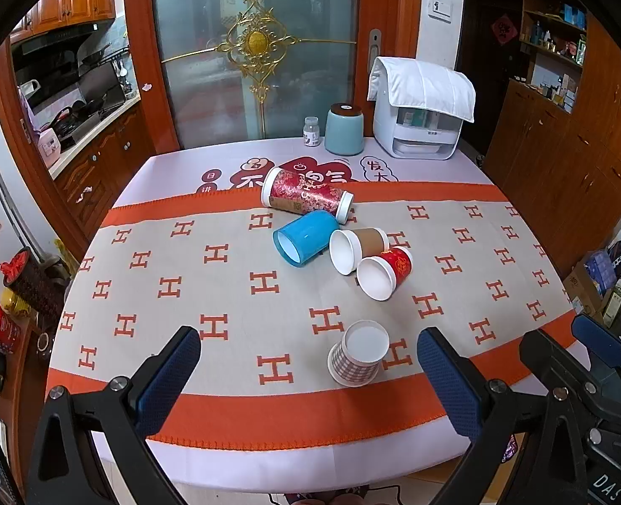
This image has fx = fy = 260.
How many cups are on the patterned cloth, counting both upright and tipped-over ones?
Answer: There are five cups on the cloth.
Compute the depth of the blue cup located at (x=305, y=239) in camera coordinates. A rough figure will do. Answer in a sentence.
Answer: The blue cup located at (x=305, y=239) sits about 42 centimetres away.
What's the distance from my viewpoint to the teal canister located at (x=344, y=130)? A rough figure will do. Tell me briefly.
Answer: Maybe 66 centimetres.
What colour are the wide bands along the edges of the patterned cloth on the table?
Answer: The wide bands are orange.
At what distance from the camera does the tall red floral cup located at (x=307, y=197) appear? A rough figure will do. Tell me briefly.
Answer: About 49 centimetres.
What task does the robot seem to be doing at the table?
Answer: Sorting or stacking cups
